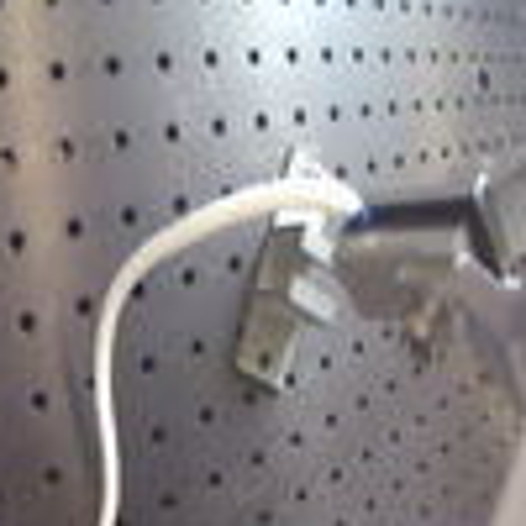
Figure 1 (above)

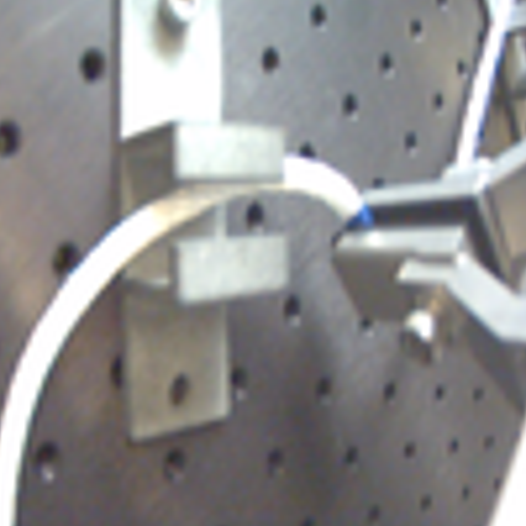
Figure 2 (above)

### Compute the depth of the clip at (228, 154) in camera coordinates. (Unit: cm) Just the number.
11.3

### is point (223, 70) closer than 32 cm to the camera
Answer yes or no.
Yes

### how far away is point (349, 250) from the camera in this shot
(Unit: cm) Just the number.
13.0

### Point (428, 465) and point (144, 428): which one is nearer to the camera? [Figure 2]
point (144, 428)

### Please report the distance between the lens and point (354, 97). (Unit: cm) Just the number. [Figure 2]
18.1

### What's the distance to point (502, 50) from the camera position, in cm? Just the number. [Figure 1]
40.6

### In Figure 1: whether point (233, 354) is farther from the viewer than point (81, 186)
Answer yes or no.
Yes

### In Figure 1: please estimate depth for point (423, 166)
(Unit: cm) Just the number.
34.2

